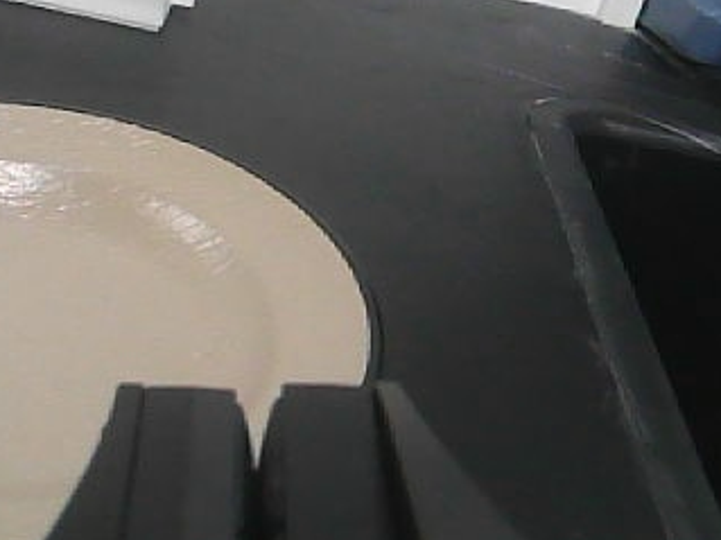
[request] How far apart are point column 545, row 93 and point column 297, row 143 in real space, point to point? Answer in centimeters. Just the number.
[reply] 19.9
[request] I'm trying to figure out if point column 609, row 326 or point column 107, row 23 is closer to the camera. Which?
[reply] point column 609, row 326
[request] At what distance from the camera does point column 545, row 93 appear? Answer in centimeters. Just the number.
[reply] 69.2
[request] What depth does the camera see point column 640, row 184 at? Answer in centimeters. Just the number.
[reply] 68.0
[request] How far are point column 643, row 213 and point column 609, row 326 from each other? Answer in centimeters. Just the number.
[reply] 22.5
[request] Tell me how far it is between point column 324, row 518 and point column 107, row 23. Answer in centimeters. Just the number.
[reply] 58.0
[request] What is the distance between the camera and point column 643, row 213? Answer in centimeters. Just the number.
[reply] 69.0
